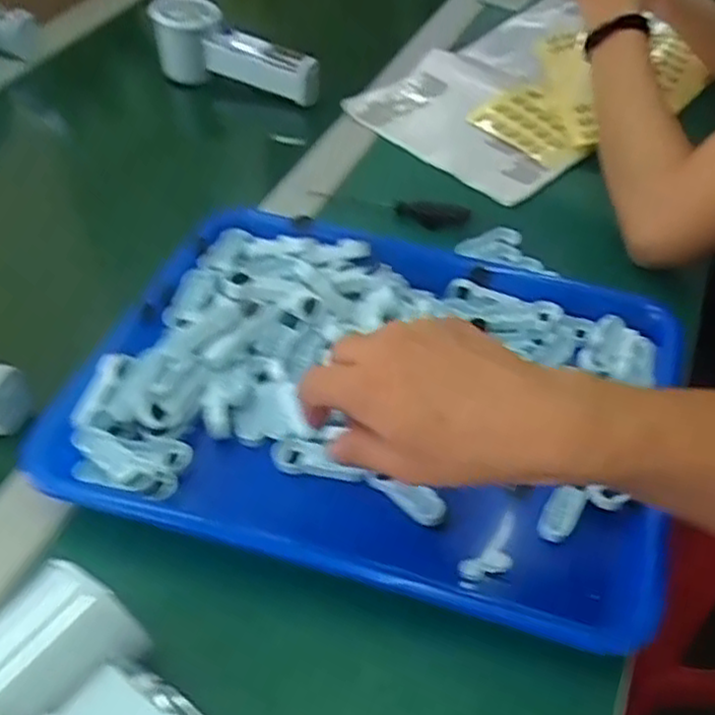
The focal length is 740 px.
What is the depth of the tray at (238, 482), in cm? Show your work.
Edge pixels: (30, 429), (661, 613)
Real size ≈ 38.6 cm
Size in pixels = √((661 − 30)² + (613 − 429)²) = 657 px
Distance from the camera = focal length × real size ÷ size in pixels = 740 × 38.6 ÷ 657 = 43.5 cm
